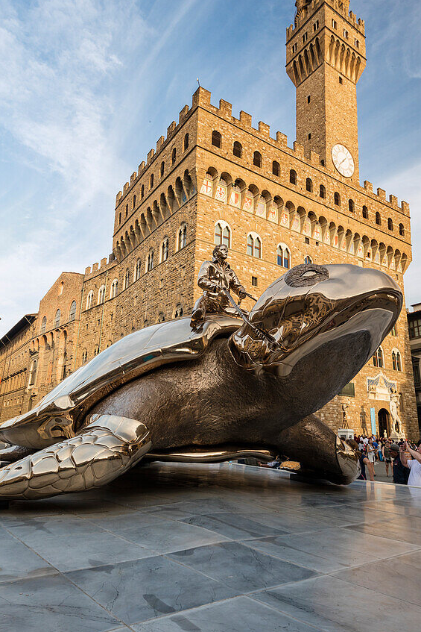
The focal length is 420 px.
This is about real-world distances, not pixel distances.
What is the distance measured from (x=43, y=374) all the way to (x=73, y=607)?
3931 centimetres

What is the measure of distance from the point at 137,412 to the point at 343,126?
31.6 meters

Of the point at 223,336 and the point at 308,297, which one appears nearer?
the point at 308,297

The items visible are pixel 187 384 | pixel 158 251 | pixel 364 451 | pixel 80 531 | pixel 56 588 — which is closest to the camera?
pixel 56 588

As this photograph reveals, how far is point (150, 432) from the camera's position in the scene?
2.80m

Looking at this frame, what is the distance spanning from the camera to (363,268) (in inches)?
104

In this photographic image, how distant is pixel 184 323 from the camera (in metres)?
3.47

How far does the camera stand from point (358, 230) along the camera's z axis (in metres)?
28.2

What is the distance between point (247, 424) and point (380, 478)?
1322 cm

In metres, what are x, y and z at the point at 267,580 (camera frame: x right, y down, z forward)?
(0.19, 0.88, 1.40)

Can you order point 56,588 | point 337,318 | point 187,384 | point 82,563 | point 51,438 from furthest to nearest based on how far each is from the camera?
point 51,438 → point 187,384 → point 337,318 → point 82,563 → point 56,588

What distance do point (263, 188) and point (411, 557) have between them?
2334 cm

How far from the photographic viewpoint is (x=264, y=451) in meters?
3.45

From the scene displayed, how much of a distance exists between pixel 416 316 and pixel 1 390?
49.4m

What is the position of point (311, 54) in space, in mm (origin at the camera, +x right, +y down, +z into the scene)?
(7312, -18863, 30385)

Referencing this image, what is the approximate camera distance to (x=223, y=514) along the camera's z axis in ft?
7.85

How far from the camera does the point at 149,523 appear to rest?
6.95ft

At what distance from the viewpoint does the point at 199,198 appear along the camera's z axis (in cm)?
2116

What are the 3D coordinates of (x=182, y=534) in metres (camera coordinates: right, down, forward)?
(-0.13, 1.00, 1.90)

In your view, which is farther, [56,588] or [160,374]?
[160,374]

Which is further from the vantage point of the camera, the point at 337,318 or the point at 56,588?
the point at 337,318

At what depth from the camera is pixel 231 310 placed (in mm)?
3447

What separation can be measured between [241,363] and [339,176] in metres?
28.5
